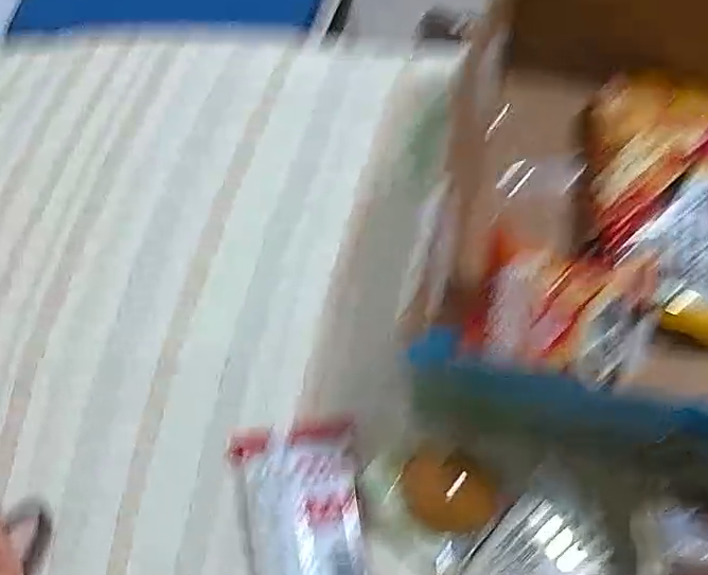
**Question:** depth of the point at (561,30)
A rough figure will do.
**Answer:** Approx. 0.37m

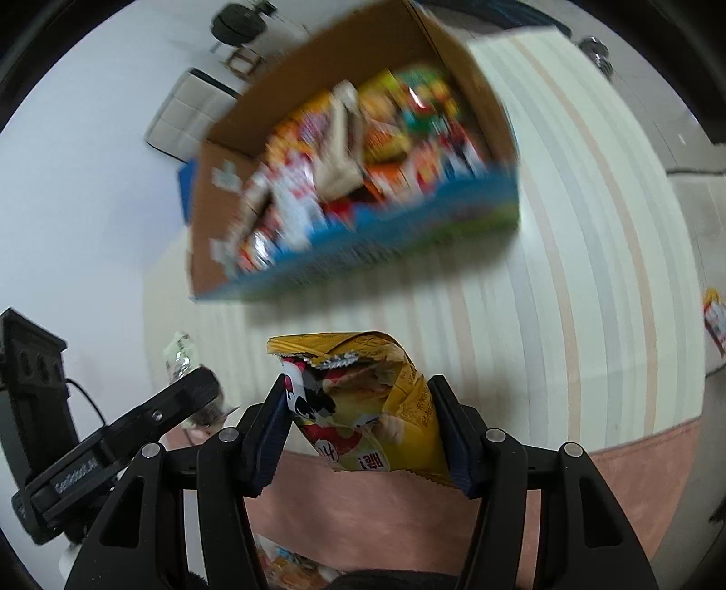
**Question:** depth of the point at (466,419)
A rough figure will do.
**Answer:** Approx. 0.08m

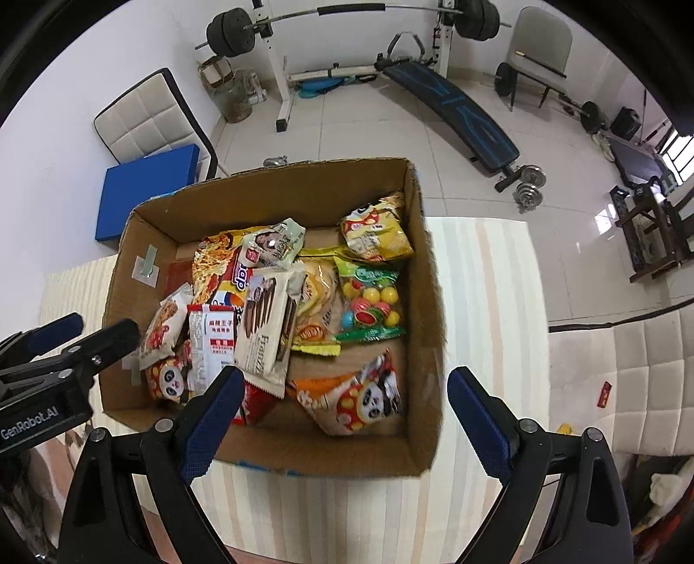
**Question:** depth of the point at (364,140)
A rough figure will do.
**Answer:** Approx. 1.25m

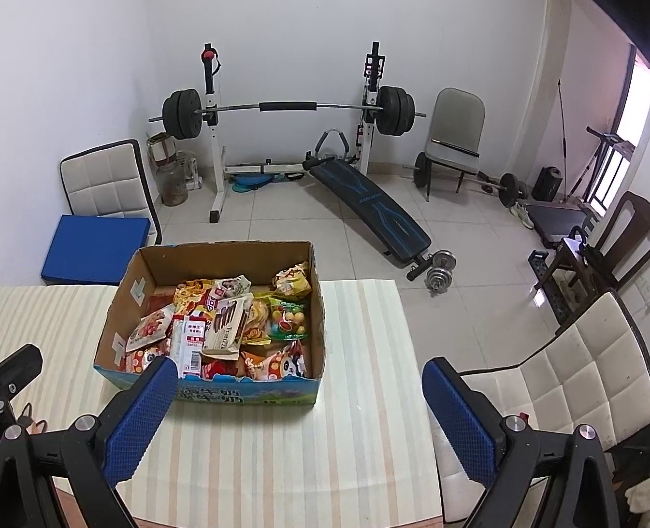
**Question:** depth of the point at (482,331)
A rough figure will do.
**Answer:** Approx. 1.39m

